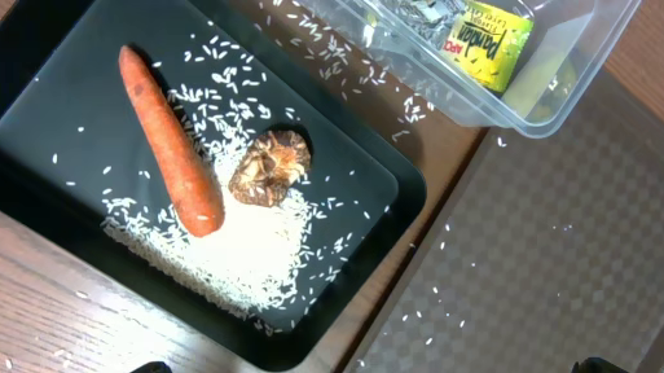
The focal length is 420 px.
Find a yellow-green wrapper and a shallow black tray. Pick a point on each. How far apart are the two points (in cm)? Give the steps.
Yellow-green wrapper: pixel (491, 33), depth: about 32.4 cm
Shallow black tray: pixel (25, 112), depth: about 27.9 cm
Offset across the image: about 33.3 cm
Depth offset = 32.4 - 27.9 = 4.5 cm
Distance = sqrt(offset across the image^2 + depth offset^2) = sqrt(33.3^2 + 4.5^2) = 33.6 cm
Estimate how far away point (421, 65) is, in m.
0.277
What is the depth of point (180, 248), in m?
0.313
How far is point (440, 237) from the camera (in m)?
0.360
